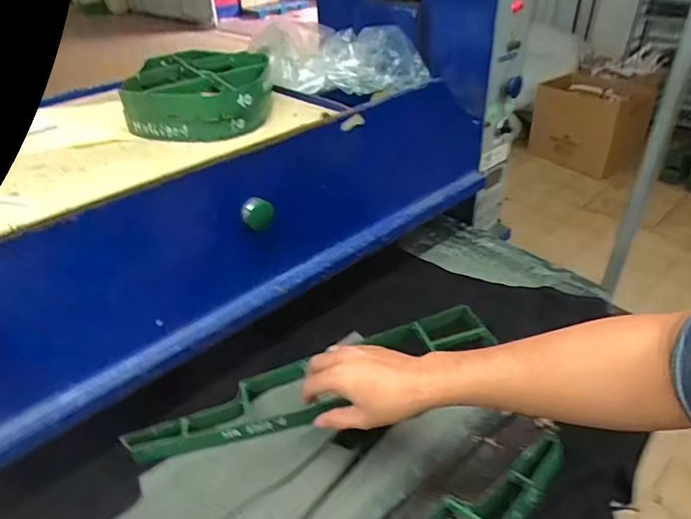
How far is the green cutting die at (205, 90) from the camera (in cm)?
72.2
